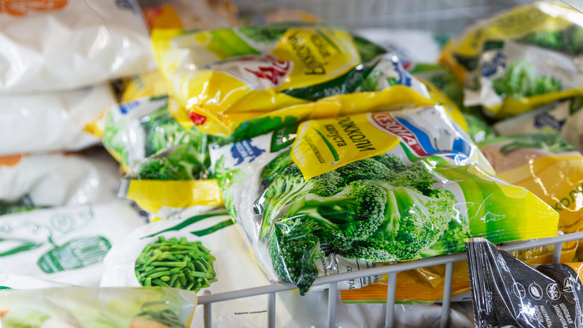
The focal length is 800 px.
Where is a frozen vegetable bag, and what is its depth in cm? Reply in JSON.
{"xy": [369, 193], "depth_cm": 53.6}
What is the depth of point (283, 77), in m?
0.68
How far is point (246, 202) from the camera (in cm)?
58.7
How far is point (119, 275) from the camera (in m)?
0.58
